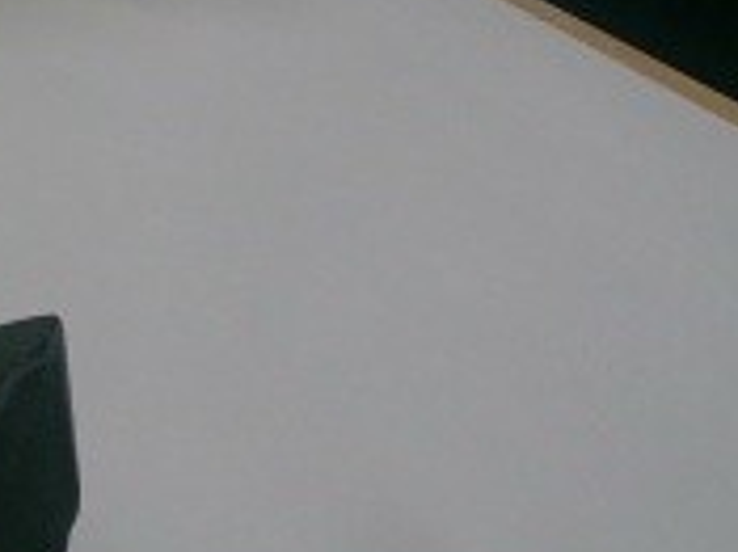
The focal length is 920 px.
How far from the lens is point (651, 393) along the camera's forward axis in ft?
0.85

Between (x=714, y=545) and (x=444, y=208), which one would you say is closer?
(x=714, y=545)

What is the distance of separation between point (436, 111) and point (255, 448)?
0.679ft

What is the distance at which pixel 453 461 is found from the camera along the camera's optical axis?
217 millimetres

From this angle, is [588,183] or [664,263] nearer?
[664,263]

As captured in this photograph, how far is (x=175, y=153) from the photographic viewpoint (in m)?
0.29

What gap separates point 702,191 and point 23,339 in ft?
1.12

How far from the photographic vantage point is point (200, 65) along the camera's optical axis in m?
0.35

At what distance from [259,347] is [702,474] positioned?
0.392ft

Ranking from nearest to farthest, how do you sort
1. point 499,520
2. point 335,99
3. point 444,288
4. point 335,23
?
point 499,520
point 444,288
point 335,99
point 335,23

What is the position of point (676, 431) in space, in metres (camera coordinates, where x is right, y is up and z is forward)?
(0.084, -0.043, 0.249)

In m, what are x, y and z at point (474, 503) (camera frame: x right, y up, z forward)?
(0.024, -0.052, 0.208)

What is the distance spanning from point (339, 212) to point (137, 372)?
0.334ft

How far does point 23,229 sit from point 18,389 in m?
0.17

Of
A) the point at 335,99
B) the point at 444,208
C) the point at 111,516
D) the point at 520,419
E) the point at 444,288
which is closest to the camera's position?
the point at 111,516

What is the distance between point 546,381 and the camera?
0.825ft

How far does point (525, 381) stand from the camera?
249mm

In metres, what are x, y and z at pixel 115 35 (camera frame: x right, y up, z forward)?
(-0.097, 0.092, 0.352)

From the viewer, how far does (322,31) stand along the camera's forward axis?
410mm

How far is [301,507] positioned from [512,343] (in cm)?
9.3

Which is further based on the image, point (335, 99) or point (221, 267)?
point (335, 99)

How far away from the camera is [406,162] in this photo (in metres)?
0.33

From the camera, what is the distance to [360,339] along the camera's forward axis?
244mm
